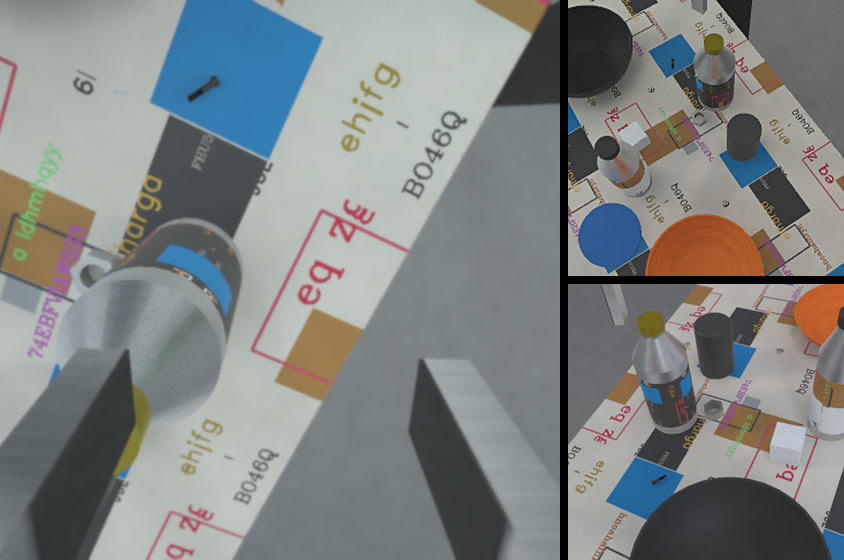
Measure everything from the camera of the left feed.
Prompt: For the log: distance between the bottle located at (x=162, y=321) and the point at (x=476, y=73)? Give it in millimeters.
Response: Approximately 223 mm

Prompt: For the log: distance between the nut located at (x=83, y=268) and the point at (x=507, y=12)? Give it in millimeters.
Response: Approximately 284 mm

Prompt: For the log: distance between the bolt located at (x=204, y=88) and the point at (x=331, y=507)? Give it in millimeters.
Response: Approximately 1312 mm

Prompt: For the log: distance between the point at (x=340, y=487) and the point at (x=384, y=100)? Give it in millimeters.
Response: Approximately 1241 mm

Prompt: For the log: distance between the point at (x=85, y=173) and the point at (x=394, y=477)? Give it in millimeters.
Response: Approximately 1252 mm

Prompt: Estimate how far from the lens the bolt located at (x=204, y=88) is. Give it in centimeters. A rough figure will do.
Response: Approximately 27 cm

